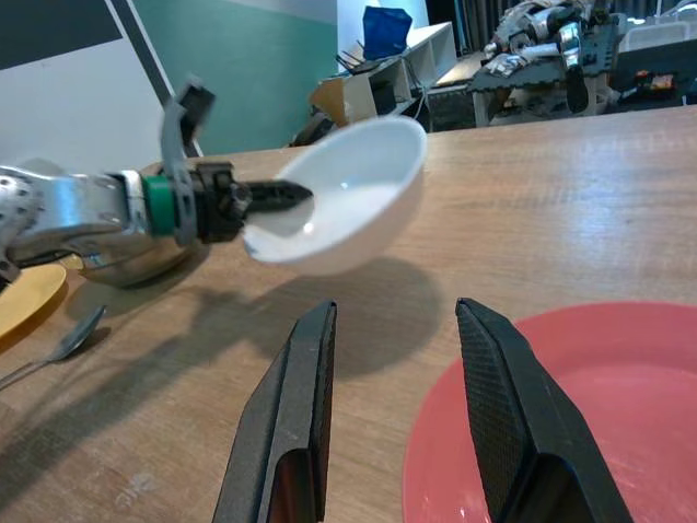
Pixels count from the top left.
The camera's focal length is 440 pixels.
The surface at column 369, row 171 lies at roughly 0.357 m from the camera.
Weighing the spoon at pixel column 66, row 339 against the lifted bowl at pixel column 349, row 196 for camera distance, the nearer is the lifted bowl.
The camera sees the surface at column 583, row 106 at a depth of 1.276 m.
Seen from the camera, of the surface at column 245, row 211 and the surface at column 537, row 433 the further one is the surface at column 245, row 211.
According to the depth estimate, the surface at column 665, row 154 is 0.403 m from the camera.
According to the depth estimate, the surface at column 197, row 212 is 0.315 m from the camera.
